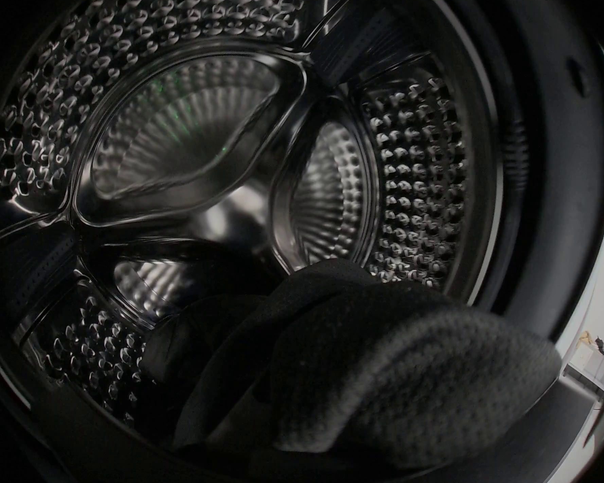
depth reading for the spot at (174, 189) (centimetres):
17.2
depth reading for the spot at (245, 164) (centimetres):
19.1
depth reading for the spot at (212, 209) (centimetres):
19.4
